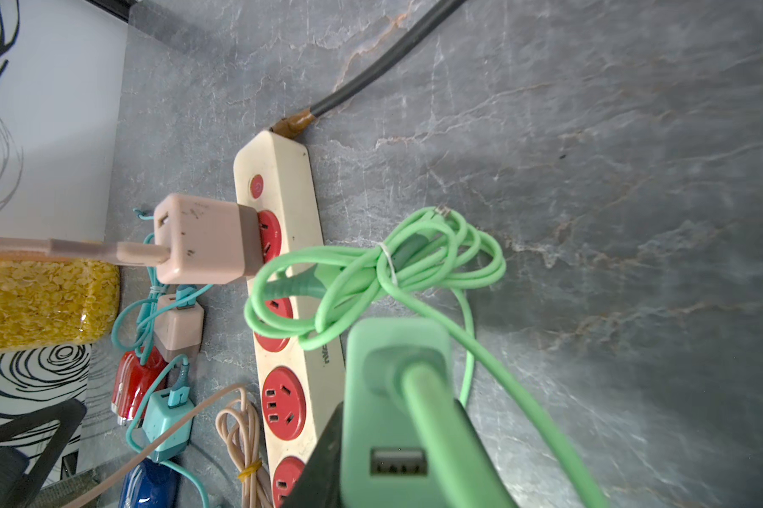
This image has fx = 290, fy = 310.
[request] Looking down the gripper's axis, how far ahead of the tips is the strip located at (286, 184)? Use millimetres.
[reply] ~114 millimetres
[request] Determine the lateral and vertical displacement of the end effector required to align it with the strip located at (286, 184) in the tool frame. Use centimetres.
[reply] left by 7.1 centimetres / up by 4.4 centimetres
